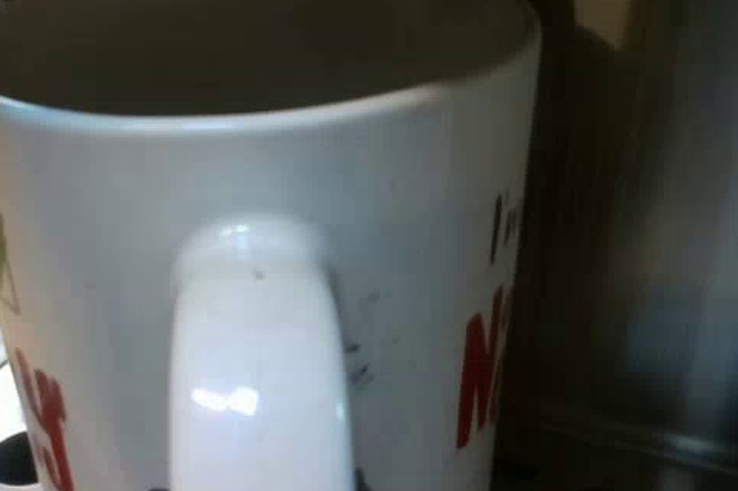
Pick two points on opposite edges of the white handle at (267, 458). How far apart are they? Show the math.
Real size: about 1.6 cm
Opposite edges: (170, 461), (350, 456)
Size in the image = sqrt((350 - 170)^2 + (461 - 456)^2) = 180 px
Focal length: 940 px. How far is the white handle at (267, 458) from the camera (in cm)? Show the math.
Depth = focal length * real size / size in the image = 940 * 1.6 / 180 = 8.4 cm
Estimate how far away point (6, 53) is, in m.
0.142
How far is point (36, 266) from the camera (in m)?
0.118
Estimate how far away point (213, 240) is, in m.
0.105
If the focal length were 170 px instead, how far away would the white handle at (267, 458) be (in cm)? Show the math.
Depth = focal length * real size / size in the image = 170 * 1.6 / 180 = 1.5 cm
